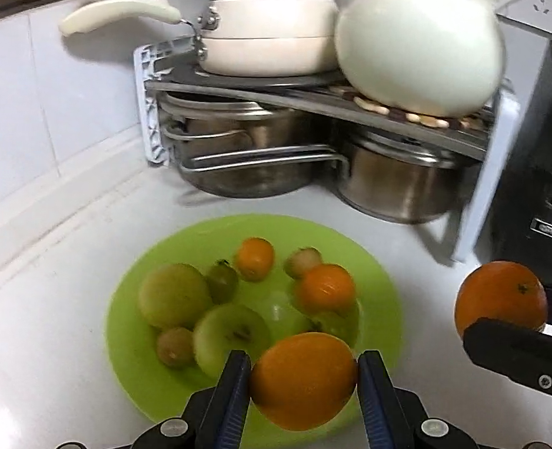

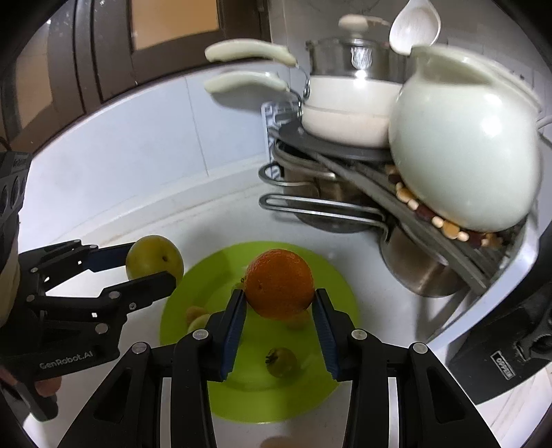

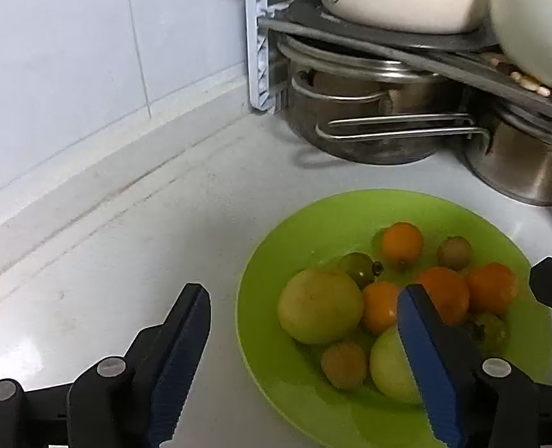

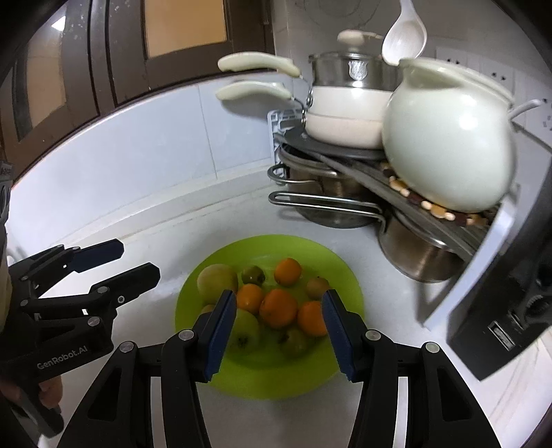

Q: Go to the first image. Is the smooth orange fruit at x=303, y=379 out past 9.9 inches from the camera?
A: nope
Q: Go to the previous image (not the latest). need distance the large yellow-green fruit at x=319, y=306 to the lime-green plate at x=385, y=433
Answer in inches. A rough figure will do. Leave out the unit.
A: 3
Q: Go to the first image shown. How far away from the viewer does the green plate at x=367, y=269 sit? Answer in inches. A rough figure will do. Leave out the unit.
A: 11
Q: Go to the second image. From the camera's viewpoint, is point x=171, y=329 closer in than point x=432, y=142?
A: nope
